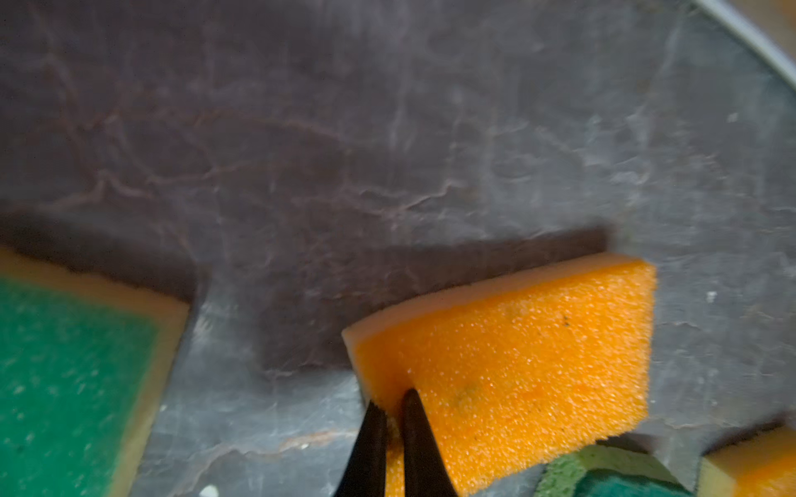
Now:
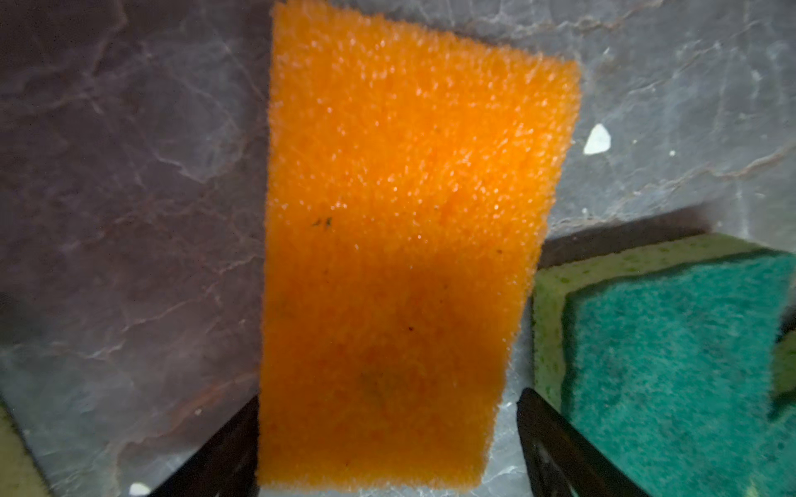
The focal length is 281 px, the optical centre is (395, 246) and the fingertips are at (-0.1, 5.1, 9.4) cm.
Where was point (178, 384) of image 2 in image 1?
[305, 419]
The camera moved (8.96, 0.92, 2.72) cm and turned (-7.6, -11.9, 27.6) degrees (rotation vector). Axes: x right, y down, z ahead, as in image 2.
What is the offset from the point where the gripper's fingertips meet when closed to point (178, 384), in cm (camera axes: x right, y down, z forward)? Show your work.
Match in image 1: (305, 419)
Lens distortion: small
Without the rotation = (305, 419) rotated by (7.6, 11.9, -27.6) degrees = (441, 377)
Disparity in x = 441 - 178 = 263 px
Pixels from centre = 441 - 395 = 46 px
Depth = (focal length * move right - pixels from centre * move ahead) / disparity = (281 * 8.96 - 46 * 2.72) / 263 = (2517.76 - 125.12) / 263 = 2392.64 / 263 = 9.1 cm
Right of the camera ≈ -7.1 cm
Down from the camera ≈ 4.2 cm
Offset = (right, down, depth) - fingertips = (-7.1, 4.2, 9.1) - (-0.1, 5.1, 9.4) = (-7.0, -0.9, -0.3) cm
Between the fingers? no
